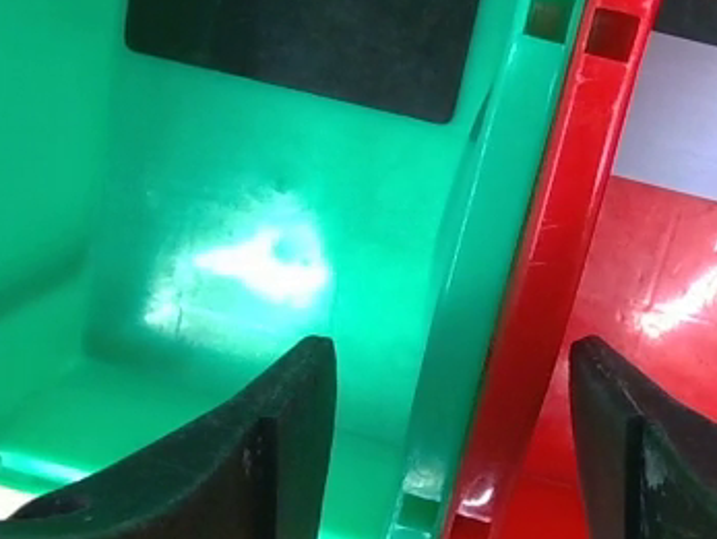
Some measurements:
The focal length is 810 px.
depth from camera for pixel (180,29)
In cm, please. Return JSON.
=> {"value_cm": 21.0}
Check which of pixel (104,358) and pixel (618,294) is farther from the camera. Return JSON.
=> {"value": "pixel (104,358)"}
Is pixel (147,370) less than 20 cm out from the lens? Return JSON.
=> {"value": false}
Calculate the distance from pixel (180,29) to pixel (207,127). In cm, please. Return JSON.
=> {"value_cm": 2.5}
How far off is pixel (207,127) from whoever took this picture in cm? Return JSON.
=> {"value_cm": 21.6}
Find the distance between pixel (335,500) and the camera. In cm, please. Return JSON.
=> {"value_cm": 20.3}
